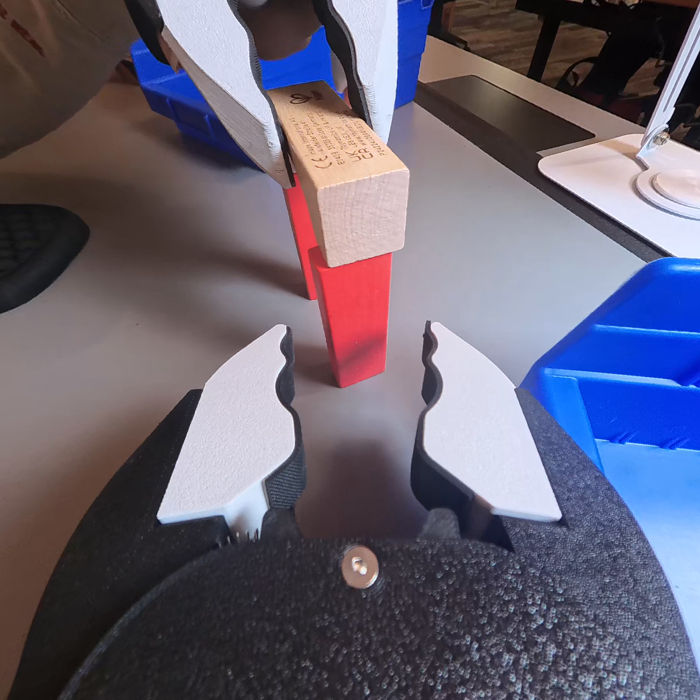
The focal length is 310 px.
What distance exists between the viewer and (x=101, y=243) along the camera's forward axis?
0.28 m

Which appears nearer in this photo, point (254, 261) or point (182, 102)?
point (254, 261)

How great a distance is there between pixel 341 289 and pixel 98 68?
0.860 feet

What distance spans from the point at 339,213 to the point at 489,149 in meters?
0.35

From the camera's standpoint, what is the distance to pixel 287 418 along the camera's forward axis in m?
0.08

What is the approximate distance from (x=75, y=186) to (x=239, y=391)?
1.343ft

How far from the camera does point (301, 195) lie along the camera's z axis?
6.41 inches

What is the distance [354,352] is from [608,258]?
0.22 metres

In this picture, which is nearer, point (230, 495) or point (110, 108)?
point (230, 495)

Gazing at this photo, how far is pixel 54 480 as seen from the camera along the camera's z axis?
0.551ft

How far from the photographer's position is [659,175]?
0.901 feet

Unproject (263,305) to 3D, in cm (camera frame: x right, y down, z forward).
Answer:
(-6.1, -3.3, 23.0)

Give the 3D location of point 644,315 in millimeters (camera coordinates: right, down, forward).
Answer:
(97, -12, 100)

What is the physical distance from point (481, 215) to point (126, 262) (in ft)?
1.01

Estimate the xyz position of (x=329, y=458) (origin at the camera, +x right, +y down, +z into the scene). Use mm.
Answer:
(-10, 56, 165)

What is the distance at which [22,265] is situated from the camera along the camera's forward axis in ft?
0.80

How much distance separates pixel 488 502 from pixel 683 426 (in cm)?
14.6

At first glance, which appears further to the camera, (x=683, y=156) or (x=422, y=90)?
(x=422, y=90)

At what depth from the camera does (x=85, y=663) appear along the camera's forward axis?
4.4cm

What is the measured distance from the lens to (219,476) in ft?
0.23

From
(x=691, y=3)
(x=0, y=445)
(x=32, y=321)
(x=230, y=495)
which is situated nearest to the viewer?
(x=230, y=495)

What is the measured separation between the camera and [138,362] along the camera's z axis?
20.7cm

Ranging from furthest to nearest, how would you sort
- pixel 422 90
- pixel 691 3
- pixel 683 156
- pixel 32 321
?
pixel 691 3 → pixel 422 90 → pixel 683 156 → pixel 32 321
